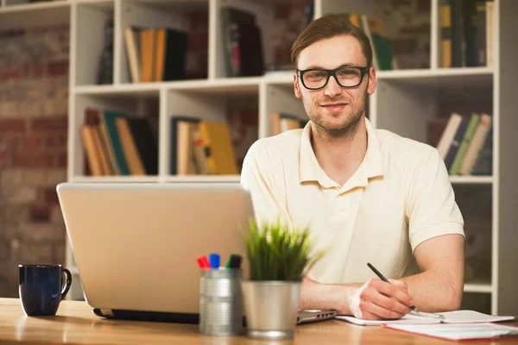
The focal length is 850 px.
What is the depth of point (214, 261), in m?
1.492
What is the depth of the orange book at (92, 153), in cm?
386.7
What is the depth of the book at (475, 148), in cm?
322.3
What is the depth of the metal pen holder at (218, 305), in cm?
150.1
